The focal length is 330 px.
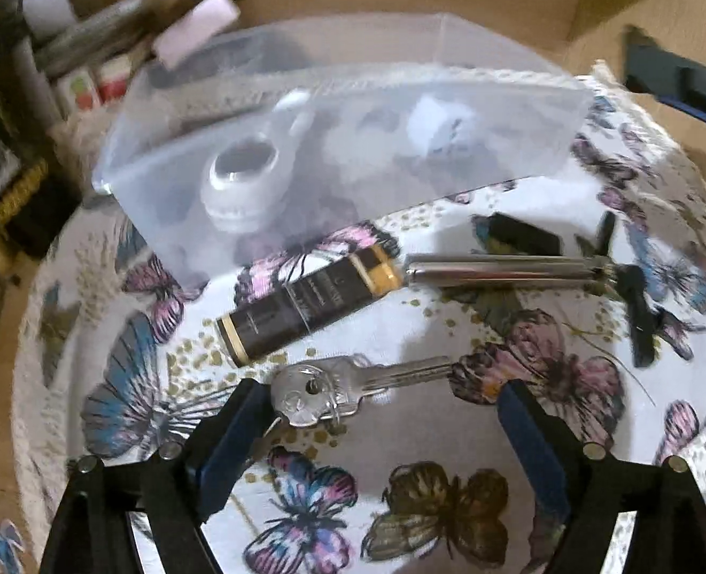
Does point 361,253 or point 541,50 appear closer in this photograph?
point 361,253

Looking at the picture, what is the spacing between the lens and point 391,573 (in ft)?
0.266

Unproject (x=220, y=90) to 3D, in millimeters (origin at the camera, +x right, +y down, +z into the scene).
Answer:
(-106, -152, 208)

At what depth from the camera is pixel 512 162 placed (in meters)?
0.173

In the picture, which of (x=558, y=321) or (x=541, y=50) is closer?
(x=558, y=321)

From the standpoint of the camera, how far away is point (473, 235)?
16.3cm

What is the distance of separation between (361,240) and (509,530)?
0.144 m

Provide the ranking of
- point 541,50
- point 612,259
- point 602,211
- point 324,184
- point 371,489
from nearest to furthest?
point 371,489 < point 324,184 < point 612,259 < point 602,211 < point 541,50

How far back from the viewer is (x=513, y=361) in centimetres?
12.6

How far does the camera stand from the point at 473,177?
17.2cm

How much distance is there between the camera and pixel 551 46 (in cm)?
30.7

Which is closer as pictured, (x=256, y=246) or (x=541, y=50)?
(x=256, y=246)

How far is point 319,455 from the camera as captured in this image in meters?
0.108

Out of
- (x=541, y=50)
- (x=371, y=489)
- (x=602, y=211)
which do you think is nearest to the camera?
(x=371, y=489)

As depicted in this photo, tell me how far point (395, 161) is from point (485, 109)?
51 millimetres

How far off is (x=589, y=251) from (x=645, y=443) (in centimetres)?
11.8

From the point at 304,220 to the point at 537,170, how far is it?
0.163 meters

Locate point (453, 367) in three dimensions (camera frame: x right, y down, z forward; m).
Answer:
(0.040, 0.033, 0.126)

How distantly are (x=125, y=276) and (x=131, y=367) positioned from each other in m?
0.054

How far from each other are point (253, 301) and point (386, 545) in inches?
4.21

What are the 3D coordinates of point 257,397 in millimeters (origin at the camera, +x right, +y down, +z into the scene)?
(-32, 36, 101)

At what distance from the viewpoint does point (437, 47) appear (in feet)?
0.787

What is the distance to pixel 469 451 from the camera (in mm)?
106
